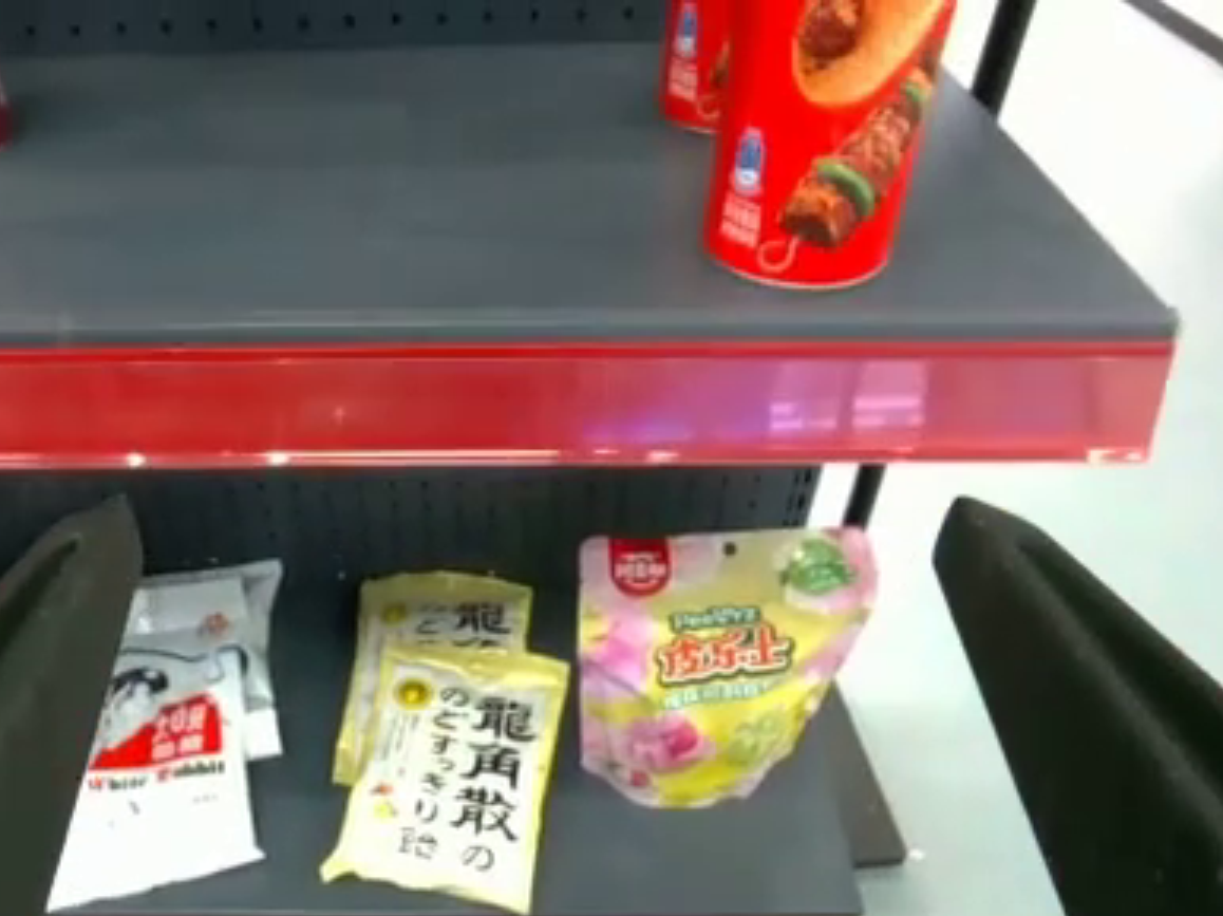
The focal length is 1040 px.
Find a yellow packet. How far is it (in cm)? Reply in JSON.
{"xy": [467, 714], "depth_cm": 72.7}
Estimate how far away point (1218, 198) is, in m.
2.23
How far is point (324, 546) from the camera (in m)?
0.83
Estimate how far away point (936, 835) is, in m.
1.25
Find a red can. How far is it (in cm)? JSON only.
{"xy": [831, 64], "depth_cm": 31.1}
